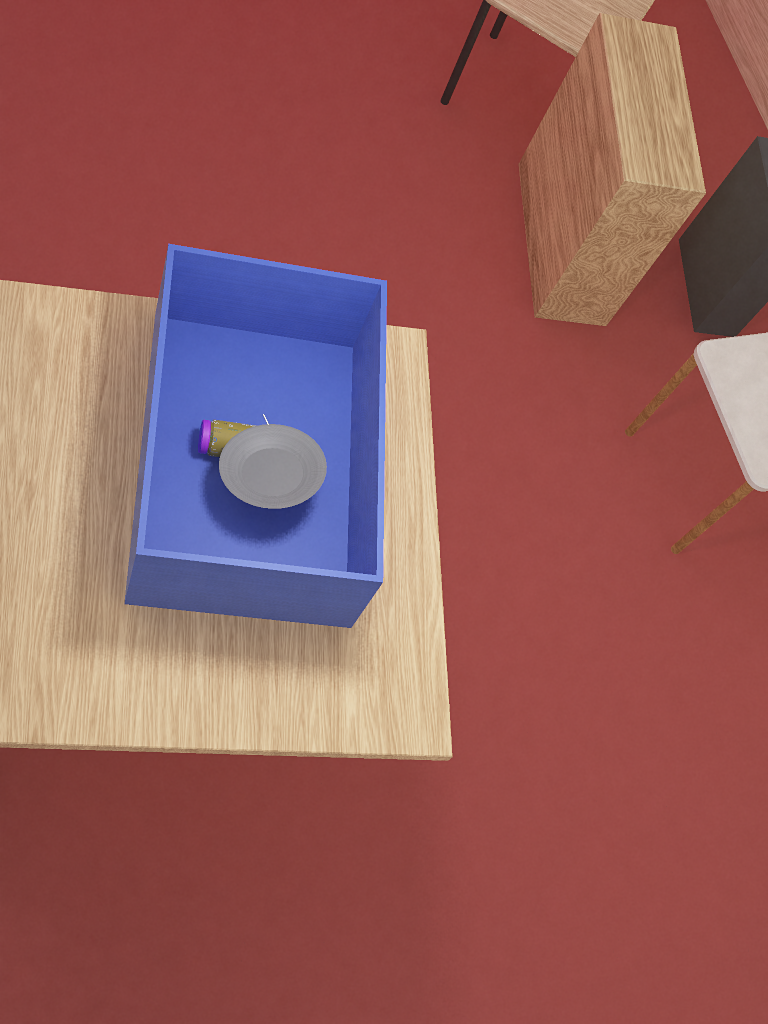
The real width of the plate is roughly 0.19 metres.
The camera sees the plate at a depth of 2.30 metres.
